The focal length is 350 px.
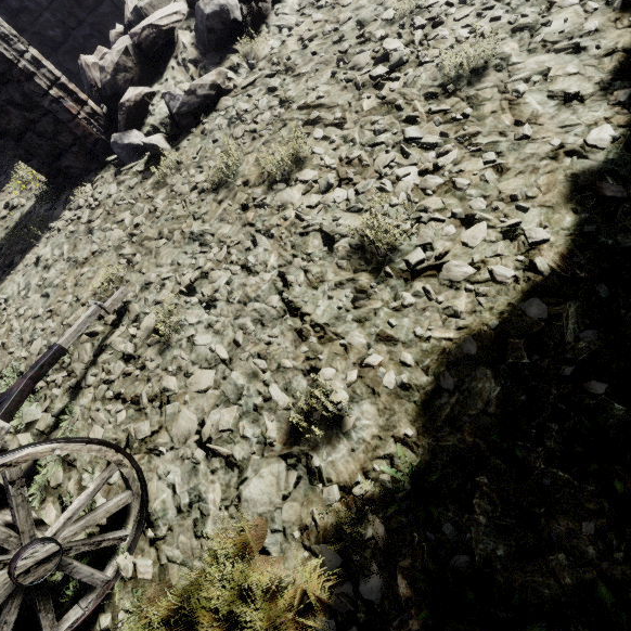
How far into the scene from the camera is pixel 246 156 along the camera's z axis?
360cm

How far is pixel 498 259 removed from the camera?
2051 millimetres

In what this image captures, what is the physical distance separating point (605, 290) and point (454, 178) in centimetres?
116

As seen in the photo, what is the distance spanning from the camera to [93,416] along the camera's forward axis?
2924 mm

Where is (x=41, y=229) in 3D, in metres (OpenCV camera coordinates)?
(-3.85, -1.21, 4.92)

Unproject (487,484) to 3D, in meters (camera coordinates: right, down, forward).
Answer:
(0.82, 0.80, 1.63)

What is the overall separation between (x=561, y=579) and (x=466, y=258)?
5.27 feet

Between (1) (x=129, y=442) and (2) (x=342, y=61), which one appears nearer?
(1) (x=129, y=442)

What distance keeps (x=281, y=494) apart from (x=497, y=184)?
93.2 inches

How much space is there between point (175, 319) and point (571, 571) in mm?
2944

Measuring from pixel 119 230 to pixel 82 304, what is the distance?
0.94 meters

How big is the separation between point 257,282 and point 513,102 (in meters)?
2.29

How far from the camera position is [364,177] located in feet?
9.14

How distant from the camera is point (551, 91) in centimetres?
238

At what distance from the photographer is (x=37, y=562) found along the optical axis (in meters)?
1.83

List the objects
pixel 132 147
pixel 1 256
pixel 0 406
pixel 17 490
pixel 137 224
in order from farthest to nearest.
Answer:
1. pixel 1 256
2. pixel 132 147
3. pixel 137 224
4. pixel 0 406
5. pixel 17 490

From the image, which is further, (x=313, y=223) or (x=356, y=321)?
(x=313, y=223)

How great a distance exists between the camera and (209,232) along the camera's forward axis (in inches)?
131

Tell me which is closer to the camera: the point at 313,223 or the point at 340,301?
the point at 340,301

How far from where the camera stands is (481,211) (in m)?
2.22

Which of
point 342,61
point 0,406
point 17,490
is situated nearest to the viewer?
point 17,490

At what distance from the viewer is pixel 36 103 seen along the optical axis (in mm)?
4363

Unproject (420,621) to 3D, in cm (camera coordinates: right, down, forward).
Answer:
(47, 137, 154)
